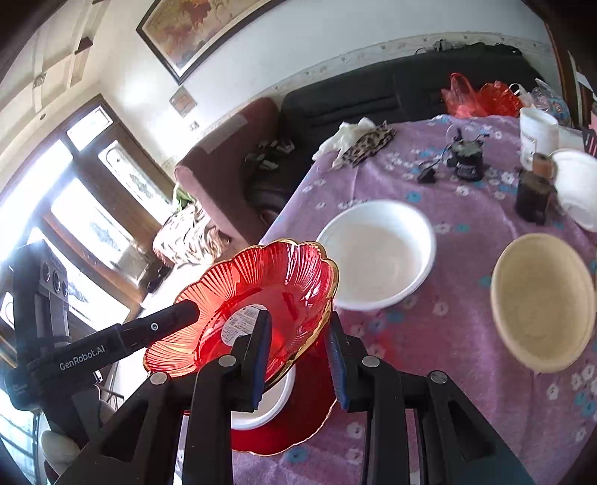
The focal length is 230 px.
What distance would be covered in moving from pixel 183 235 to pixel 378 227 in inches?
75.19

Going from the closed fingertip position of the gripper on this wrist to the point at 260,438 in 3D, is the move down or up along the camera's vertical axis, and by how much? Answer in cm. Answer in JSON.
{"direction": "down", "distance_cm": 13.9}

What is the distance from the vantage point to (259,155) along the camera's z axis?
1294 millimetres

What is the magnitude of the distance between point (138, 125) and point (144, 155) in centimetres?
46.0

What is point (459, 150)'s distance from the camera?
26.8 cm

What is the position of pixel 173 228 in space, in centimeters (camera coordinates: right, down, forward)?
(-125.9, -30.6, 213.6)

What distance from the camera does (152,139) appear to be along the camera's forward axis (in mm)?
2333

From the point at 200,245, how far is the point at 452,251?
174.3 cm

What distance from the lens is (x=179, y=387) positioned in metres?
0.07

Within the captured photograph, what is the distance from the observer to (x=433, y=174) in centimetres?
32.2

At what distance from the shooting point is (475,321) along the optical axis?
180 mm

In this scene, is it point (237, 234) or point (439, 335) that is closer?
point (439, 335)

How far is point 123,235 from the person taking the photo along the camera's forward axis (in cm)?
234.8

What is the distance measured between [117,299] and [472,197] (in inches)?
125.21

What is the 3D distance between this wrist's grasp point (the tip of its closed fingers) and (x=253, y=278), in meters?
0.07

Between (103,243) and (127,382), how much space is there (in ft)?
5.53

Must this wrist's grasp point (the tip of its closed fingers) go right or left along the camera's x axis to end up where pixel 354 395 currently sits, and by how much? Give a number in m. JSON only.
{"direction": "right", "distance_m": 0.019}

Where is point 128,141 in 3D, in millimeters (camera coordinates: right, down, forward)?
(-2299, -1597, 2235)

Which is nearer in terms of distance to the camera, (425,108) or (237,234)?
(425,108)

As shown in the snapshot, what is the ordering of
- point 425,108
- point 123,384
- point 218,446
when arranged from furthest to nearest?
point 123,384 → point 425,108 → point 218,446

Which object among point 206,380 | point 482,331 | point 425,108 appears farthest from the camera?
point 425,108

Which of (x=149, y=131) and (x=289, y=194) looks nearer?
(x=289, y=194)

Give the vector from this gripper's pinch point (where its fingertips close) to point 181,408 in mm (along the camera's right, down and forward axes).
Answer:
(-41, 17, -68)

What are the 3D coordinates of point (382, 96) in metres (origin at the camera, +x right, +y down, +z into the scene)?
(0.516, -0.943, 1.027)

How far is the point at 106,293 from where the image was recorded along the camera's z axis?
2070mm

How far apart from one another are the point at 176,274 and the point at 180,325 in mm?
2537

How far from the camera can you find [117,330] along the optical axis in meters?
0.09
